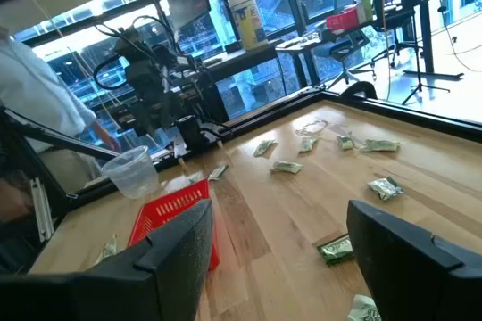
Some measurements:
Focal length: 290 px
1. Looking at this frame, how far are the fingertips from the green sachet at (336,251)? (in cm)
about 22.6 cm
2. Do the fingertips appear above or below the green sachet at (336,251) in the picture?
above
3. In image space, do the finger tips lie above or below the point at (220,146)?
below
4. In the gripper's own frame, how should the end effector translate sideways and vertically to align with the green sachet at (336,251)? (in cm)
right 7.4 cm, down 14.2 cm
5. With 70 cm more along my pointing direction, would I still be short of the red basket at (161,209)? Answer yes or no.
no
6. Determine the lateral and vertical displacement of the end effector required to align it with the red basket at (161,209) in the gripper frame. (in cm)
left 15.9 cm, down 17.4 cm
